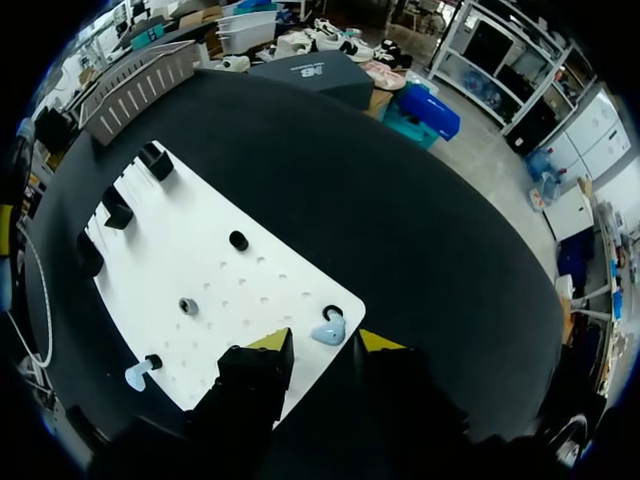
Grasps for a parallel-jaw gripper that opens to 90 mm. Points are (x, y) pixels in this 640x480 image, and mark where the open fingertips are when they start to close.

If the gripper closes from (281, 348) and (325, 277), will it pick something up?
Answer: No

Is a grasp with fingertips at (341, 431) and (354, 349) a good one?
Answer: No

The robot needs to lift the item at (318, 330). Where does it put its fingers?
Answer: [[304, 299], [351, 360]]

